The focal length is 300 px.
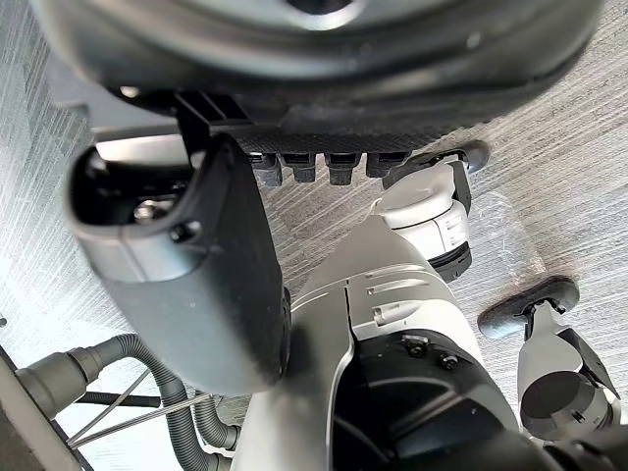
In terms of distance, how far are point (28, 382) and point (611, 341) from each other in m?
1.03

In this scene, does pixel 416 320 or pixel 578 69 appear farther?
pixel 578 69

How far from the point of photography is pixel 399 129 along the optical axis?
62 millimetres

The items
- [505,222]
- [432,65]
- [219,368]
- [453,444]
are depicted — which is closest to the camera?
[432,65]

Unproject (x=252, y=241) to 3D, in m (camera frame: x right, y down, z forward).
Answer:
(-0.015, 0.000, 0.067)

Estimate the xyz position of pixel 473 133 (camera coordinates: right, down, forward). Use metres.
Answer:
(0.298, -0.206, 0.575)

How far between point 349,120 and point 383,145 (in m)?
0.03

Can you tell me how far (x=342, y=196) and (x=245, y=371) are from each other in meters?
0.68

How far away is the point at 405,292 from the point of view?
146 millimetres

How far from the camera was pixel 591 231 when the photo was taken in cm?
55.9

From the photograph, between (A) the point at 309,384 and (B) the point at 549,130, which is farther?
(B) the point at 549,130

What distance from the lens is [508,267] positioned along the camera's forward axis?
64.1 centimetres

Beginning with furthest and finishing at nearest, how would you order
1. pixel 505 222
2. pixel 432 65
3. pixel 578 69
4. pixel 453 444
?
1. pixel 505 222
2. pixel 578 69
3. pixel 453 444
4. pixel 432 65

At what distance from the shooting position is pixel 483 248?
64.9 centimetres

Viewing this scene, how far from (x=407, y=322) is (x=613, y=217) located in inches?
25.54

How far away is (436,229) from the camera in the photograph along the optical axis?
279mm

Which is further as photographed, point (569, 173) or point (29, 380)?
point (569, 173)

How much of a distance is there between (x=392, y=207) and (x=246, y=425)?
23.6 cm

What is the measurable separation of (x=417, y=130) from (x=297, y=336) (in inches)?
3.84

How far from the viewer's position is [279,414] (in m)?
0.10

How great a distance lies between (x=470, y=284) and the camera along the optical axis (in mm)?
690

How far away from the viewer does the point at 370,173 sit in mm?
124

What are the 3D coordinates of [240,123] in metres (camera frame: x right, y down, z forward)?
(-0.018, -0.027, 0.067)
